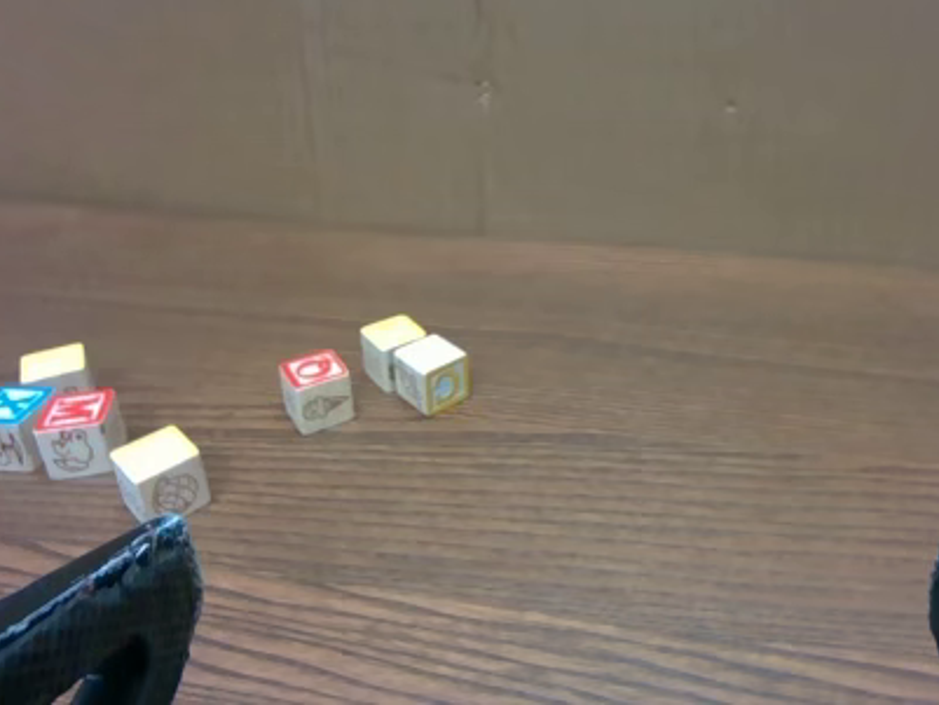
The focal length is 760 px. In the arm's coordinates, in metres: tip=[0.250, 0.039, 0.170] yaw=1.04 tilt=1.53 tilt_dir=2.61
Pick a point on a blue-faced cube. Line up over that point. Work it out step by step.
Blue-faced cube: at (1, 420)
Spot straight below the gripper: below the image
Offset right in the image ≈ -0.271 m
Offset up in the image ≈ 0.224 m
Image right, in the arm's axes = (cos(yaw), sin(yaw)) = (cos(1.04), sin(1.04)) = (0.506, 0.862)
Image up, in the arm's axes = (-sin(yaw), cos(yaw)) = (-0.862, 0.506)
Move = offset right × image right + offset up × image up = -0.271 × (0.506, 0.862) + 0.224 × (-0.862, 0.506) = (-0.330, -0.120) m
Goal = tip + move = (0.250, 0.039) + (-0.330, -0.120) = (-0.080, -0.081) m
Length of the move = √((-0.330)² + (-0.120)²) = 0.351 m
Lined up before the move (within 0.02 m)? 0.351 ≥ 0.02, so no
